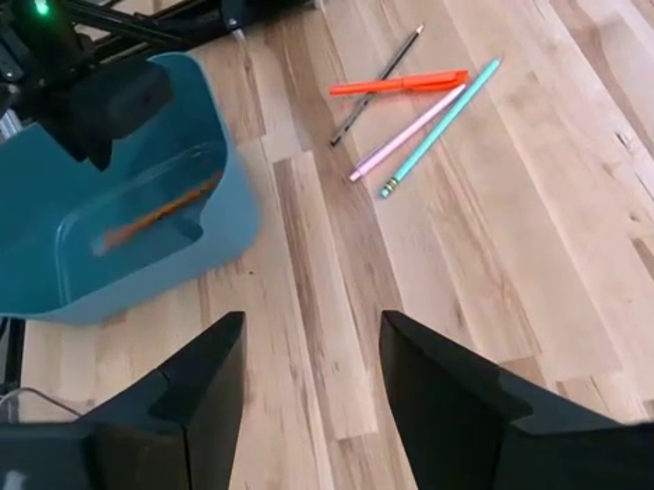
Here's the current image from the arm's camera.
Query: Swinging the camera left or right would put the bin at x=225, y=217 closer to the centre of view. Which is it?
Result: Left
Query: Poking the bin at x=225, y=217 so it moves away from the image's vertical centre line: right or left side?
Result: Right
